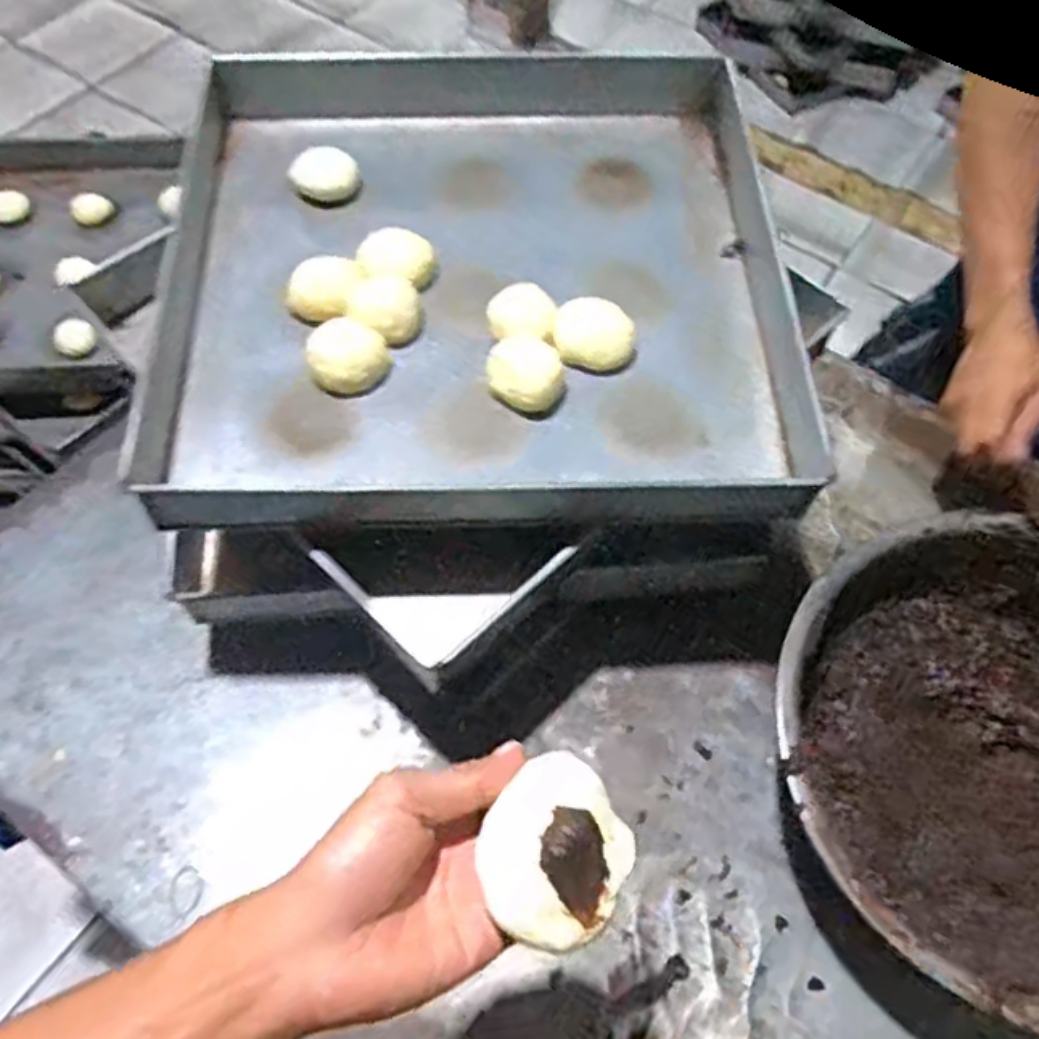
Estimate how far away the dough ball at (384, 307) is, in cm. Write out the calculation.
Edges: (345, 311), (423, 311)
Actual span ≈ 6.0 cm
Apparent span = 423 − 345 = 78 px
Focal length ≈ 910 px
Depth = focal length × actual span / apparent span = 910 × 6.0 / 78 = 70.0 cm
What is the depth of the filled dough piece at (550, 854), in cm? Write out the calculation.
Edges: (556, 749), (556, 952)
Actual span ≈ 8.5 cm
Apparent span = 952 − 749 = 203 px
Depth = focal length × actual span / apparent span = 910 × 8.5 / 203 = 38.1 cm
